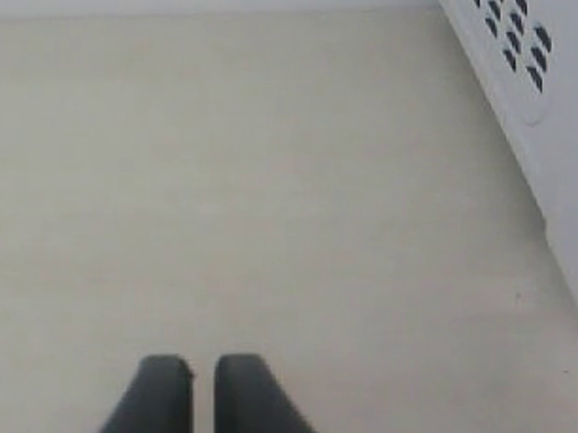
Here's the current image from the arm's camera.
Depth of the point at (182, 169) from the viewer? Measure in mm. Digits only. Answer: 484
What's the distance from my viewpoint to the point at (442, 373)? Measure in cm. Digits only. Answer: 37.2
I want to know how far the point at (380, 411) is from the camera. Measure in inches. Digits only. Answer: 14.0
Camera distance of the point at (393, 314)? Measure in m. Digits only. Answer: 0.399
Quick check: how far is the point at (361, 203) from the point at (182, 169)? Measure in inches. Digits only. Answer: 3.8
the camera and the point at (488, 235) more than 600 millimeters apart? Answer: nope
